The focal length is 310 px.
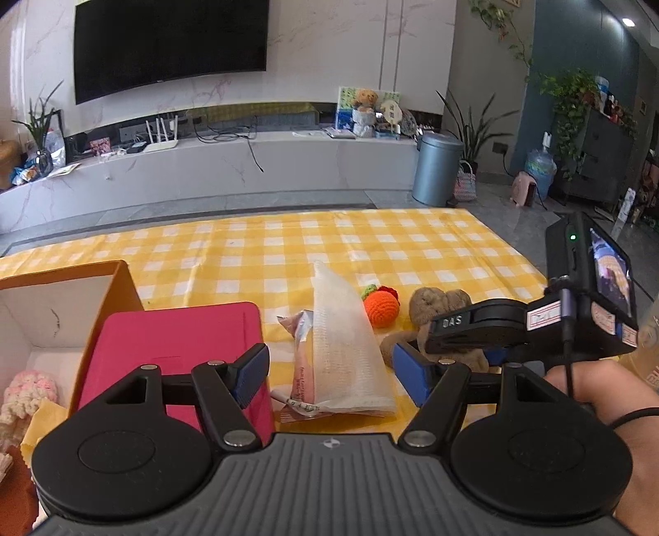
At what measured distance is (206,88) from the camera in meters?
1.364

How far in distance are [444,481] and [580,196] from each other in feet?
10.048

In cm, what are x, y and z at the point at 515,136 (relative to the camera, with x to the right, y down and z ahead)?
(143.5, -108.4, 190.7)

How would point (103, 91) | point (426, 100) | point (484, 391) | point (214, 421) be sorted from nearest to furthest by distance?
point (214, 421)
point (484, 391)
point (103, 91)
point (426, 100)

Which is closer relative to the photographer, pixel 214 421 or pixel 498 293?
pixel 214 421

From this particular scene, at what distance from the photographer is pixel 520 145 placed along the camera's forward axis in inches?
76.83

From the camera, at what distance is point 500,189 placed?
6.582 ft

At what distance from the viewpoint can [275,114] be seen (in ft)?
5.117

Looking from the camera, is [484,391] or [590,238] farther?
[590,238]

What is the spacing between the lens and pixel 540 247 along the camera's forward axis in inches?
54.20

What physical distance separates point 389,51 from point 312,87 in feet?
1.696

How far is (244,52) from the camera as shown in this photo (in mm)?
1216

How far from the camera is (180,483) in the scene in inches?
1.74

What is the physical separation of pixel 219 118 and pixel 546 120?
7.986ft

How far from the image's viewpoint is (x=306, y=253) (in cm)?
44.3

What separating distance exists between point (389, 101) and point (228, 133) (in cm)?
94.1

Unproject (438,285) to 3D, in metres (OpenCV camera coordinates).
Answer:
(0.147, 0.013, 0.406)

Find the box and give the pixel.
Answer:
(62, 313)
